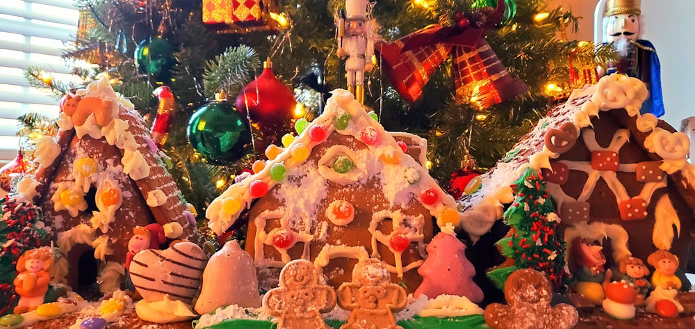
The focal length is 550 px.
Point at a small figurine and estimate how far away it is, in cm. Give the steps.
Pixel: (33, 278)
Edges: (23, 312), (41, 247)
Size in the image = √((41 - 23)² + (312 - 247)²) = 67 px
Actual size ≈ 5.1 cm
Distance = focal length × actual size / size in the image = 550 × 5.1 / 67 = 41.9 cm
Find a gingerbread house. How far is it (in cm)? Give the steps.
Pixel: (339, 200)
Edges: (206, 215), (450, 196)
Size in the image = √((450 - 206)² + (215 - 196)²) = 245 px
Actual size ≈ 19.2 cm
Distance = focal length × actual size / size in the image = 550 × 19.2 / 245 = 43.1 cm
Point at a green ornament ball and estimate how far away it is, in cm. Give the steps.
Pixel: (219, 133)
Edges: (196, 111), (244, 156)
Size in the image = √((244 - 196)² + (156 - 111)²) = 66 px
Actual size ≈ 6.4 cm
Distance = focal length × actual size / size in the image = 550 × 6.4 / 66 = 53.3 cm
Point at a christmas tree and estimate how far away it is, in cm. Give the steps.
Pixel: (532, 234)
Edges: (529, 167), (555, 290)
Size in the image = √((555 - 529)² + (290 - 167)²) = 126 px
Actual size ≈ 9.4 cm
Distance = focal length × actual size / size in the image = 550 × 9.4 / 126 = 41.0 cm
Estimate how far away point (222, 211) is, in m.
0.421
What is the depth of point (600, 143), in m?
0.457
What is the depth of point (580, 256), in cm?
44.0
